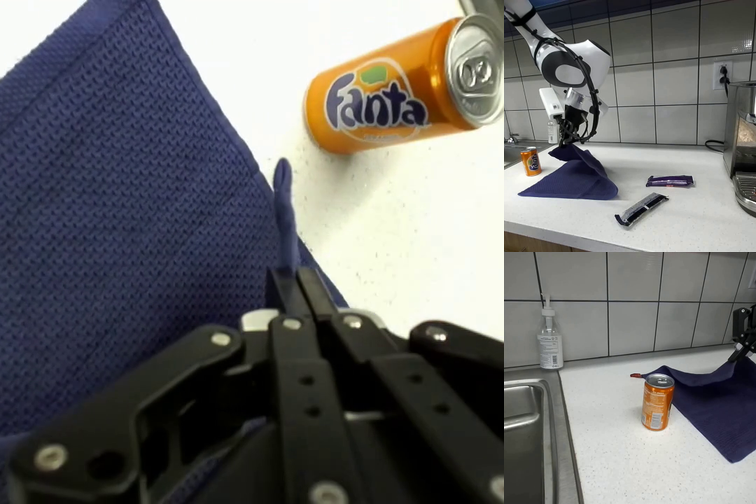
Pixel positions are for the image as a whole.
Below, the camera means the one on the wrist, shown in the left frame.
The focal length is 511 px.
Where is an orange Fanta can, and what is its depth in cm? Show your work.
Position in the image: (371, 98)
Endpoints: (398, 41), (420, 139)
Apparent size = √((420 - 398)² + (139 - 41)²) = 100 px
True size ≈ 5.2 cm
Distance from the camera = focal length × true size / apparent size = 511 × 5.2 / 100 = 26.6 cm
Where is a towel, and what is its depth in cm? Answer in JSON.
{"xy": [42, 211], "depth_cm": 24.9}
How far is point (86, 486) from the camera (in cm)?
7.8
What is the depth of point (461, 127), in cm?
25.7
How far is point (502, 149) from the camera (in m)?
0.437
